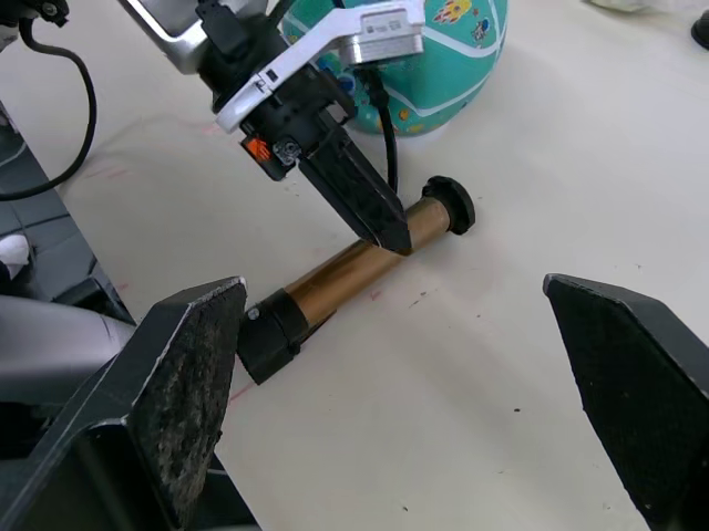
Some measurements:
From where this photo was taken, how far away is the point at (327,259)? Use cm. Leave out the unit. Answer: 30.5
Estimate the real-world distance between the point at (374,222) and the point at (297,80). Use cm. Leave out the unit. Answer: 7.8
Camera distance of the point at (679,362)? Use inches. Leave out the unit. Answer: 2.5
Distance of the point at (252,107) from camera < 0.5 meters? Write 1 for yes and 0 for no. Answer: 1
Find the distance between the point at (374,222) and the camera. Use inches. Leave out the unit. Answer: 8.9
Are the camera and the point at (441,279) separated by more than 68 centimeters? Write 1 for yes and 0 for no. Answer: 0
